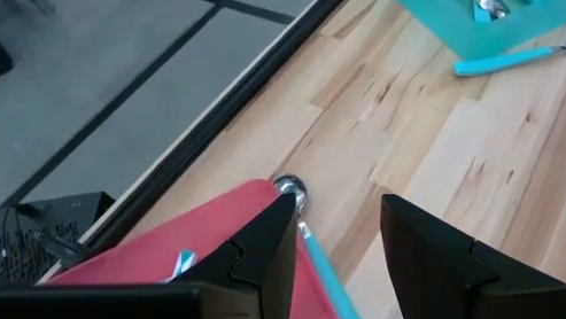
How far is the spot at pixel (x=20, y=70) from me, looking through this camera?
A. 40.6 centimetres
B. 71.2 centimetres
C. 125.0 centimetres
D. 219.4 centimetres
D. 219.4 centimetres
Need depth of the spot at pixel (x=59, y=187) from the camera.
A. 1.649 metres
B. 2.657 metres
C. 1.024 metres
A. 1.649 metres
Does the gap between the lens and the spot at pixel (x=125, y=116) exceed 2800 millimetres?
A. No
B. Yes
A. No
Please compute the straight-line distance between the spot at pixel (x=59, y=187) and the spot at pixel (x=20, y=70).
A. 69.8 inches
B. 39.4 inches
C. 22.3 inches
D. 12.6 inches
B. 39.4 inches
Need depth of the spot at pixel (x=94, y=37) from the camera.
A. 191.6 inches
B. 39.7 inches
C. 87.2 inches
C. 87.2 inches
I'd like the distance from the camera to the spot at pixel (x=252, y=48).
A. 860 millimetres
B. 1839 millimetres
B. 1839 millimetres
